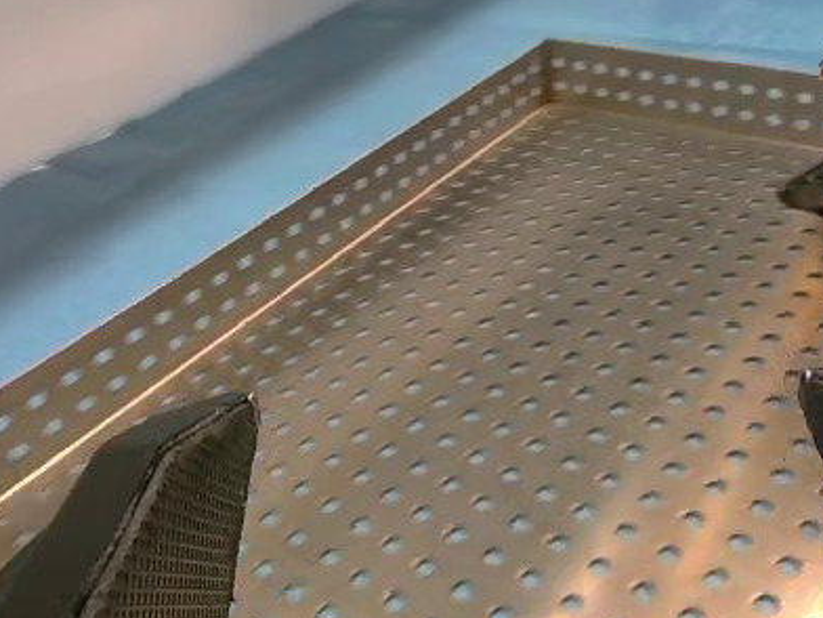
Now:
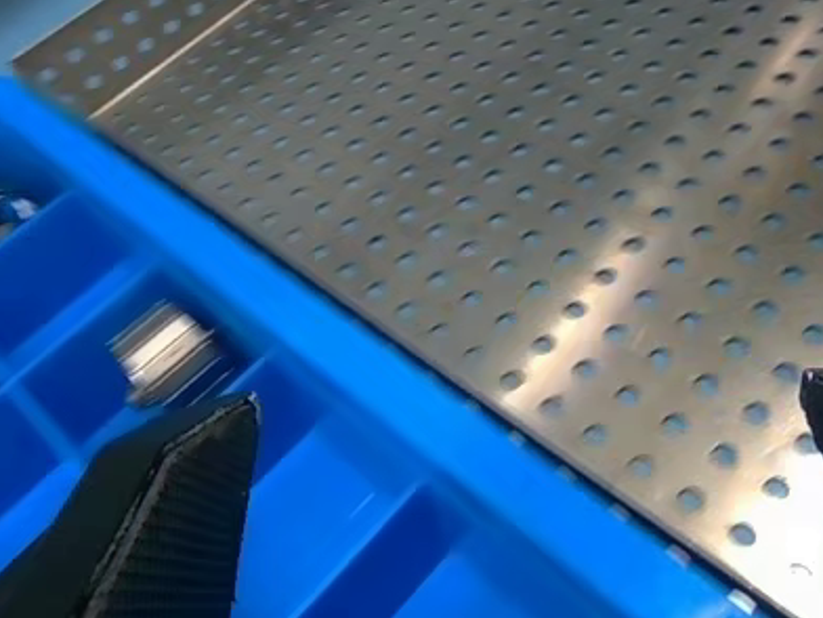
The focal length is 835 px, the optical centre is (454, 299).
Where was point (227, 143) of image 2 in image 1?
hidden
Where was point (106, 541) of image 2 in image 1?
on the gripper
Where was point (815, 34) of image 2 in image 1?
out of view
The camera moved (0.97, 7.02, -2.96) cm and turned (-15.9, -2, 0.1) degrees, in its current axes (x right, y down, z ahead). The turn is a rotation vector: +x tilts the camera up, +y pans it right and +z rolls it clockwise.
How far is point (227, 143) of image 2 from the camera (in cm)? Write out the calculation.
Same point in image 1: hidden, so can't triangulate
Estimated depth ~ 41.0 cm
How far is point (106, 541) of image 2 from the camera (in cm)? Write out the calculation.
Same point in image 1: it moves with the camera, so can't triangulate
Estimated depth ~ 6.8 cm
